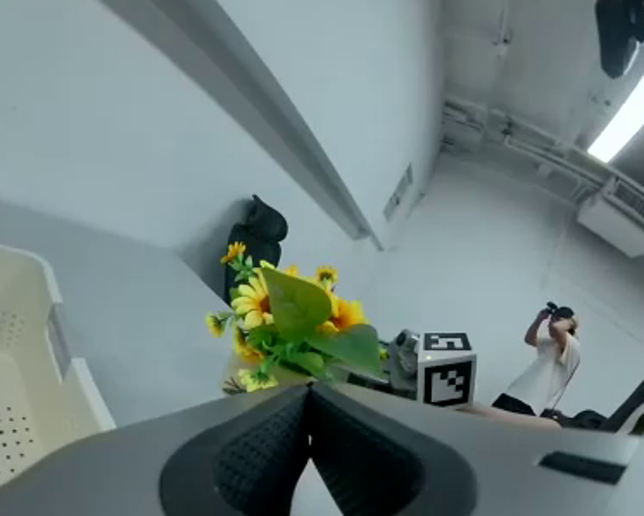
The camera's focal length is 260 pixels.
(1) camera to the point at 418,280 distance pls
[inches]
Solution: Roughly 112.9 inches.
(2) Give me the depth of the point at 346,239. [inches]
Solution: Roughly 88.1 inches.
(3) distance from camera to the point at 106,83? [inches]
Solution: Roughly 19.2 inches.
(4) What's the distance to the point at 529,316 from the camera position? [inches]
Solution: Roughly 93.9 inches.
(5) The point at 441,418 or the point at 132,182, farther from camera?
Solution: The point at 132,182.
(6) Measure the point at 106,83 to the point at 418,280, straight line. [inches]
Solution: Roughly 117.7 inches.
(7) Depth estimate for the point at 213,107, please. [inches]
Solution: Roughly 31.2 inches.
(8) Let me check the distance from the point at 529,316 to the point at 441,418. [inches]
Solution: Roughly 127.9 inches.
